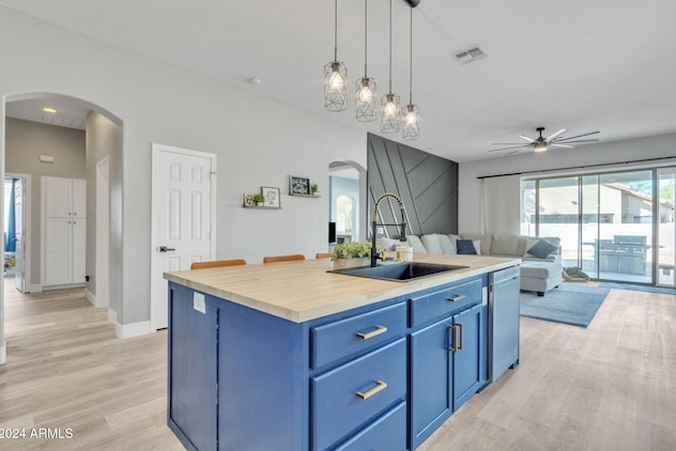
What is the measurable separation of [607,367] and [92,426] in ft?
12.0

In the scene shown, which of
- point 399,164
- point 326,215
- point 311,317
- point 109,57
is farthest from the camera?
point 399,164

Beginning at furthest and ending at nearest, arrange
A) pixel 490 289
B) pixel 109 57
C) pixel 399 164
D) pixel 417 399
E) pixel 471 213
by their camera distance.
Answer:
1. pixel 471 213
2. pixel 399 164
3. pixel 109 57
4. pixel 490 289
5. pixel 417 399

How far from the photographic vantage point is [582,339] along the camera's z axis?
10.8ft

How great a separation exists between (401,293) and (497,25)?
268cm

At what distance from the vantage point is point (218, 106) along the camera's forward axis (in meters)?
3.94

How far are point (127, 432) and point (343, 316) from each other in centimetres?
157

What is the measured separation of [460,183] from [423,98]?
4.91m

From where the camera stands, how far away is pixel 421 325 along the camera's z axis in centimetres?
156

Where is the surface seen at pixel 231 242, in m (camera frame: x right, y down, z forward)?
(-1.32, 0.21, 4.05)

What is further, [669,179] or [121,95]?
[669,179]

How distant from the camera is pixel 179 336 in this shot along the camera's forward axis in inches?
65.3

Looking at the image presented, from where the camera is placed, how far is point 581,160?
6.89 m

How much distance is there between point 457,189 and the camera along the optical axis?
882cm

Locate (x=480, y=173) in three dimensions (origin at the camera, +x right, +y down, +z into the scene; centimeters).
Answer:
(366, -133, 841)

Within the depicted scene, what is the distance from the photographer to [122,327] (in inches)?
128

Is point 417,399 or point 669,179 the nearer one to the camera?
point 417,399

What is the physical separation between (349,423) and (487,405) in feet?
4.47

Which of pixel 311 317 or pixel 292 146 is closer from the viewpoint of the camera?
pixel 311 317

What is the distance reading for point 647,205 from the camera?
629 cm

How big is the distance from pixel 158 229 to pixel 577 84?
5063mm

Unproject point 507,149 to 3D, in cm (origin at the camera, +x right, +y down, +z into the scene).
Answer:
(359, -162, 696)

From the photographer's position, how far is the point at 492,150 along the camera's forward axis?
285 inches
